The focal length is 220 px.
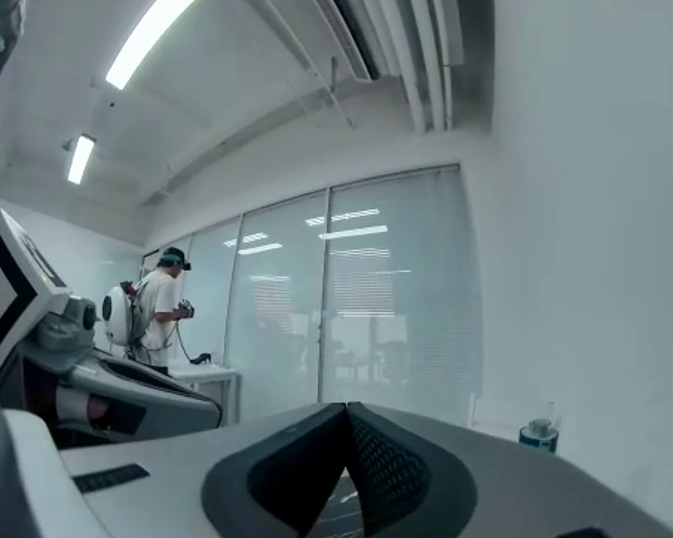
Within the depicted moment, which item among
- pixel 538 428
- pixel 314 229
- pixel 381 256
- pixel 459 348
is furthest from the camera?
pixel 314 229

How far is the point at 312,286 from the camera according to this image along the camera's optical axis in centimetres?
174.2

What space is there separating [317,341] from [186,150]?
3140 mm

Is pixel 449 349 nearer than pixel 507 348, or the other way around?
pixel 507 348

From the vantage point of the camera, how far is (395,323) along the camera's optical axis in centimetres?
137.1

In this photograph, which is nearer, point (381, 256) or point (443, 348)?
point (443, 348)

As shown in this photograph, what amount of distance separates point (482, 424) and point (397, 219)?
4.422 feet

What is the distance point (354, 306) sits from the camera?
5.038ft

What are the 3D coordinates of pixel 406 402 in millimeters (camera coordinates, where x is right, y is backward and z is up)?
(425, -1194, -813)

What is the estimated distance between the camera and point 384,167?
1.707 metres

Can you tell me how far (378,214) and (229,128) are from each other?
215.8 cm

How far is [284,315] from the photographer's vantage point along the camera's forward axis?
1792 mm

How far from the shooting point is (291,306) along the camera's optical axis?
1779 mm

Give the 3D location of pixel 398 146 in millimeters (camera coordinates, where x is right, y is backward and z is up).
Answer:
(494, -1701, 1012)

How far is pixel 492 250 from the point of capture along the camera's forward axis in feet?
3.870

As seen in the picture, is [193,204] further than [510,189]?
Yes

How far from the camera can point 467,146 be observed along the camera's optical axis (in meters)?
1.433

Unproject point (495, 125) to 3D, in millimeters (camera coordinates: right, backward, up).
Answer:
(1081, -1236, 1036)

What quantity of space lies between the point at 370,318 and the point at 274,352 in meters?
0.877

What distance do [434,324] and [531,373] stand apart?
62.3 centimetres

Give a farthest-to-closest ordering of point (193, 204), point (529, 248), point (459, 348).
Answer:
point (193, 204) > point (459, 348) > point (529, 248)

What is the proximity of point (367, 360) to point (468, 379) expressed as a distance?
0.641m

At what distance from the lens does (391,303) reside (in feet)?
4.664
